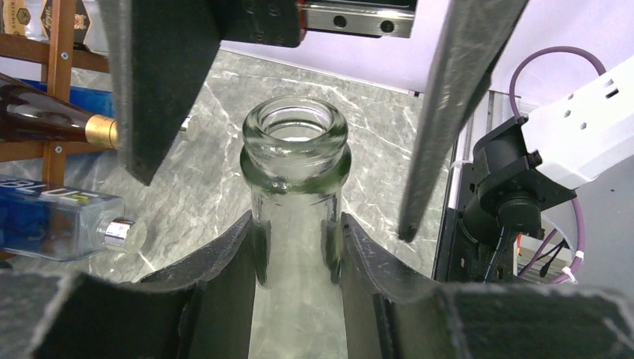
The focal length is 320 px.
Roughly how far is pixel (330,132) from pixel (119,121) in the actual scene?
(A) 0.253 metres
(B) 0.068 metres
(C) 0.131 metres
(B)
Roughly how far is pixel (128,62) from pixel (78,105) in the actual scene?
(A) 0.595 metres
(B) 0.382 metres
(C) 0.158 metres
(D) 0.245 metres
(B)
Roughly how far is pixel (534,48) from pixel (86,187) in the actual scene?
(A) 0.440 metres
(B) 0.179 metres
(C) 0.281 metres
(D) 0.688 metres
(D)
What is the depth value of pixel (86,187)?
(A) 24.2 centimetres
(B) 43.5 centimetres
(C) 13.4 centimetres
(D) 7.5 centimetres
(B)
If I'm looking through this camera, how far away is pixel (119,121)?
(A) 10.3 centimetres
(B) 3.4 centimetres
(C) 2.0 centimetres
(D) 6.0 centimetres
(A)
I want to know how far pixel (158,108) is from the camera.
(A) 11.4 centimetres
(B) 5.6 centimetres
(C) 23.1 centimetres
(A)
